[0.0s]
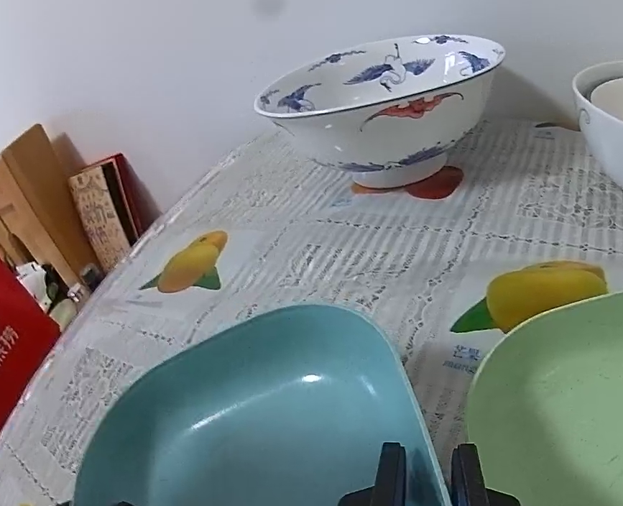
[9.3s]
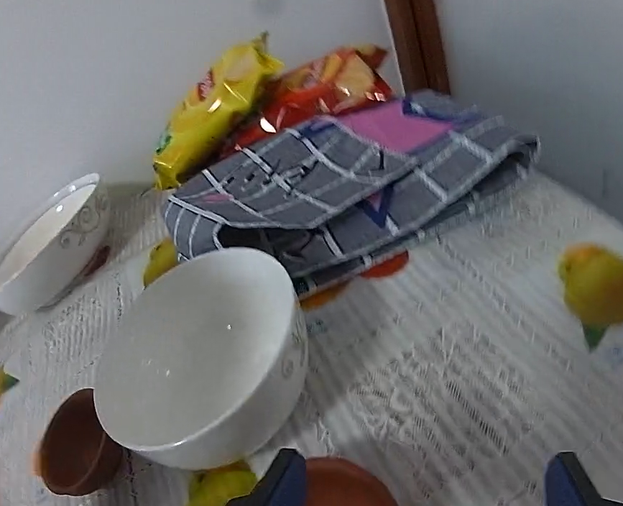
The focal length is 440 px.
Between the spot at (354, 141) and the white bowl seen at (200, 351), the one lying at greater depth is the spot at (354, 141).
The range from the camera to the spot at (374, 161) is 33.1 cm.
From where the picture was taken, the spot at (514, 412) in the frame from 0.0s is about 14.0 cm away.
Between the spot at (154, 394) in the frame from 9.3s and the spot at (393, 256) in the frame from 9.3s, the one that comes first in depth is the spot at (154, 394) in the frame from 9.3s.
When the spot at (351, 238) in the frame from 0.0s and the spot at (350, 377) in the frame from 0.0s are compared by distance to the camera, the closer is the spot at (350, 377) in the frame from 0.0s.
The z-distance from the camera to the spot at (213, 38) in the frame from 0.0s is 47.1 cm.
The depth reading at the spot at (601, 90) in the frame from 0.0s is 24.1 cm.
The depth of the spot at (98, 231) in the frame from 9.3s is 43.9 cm.
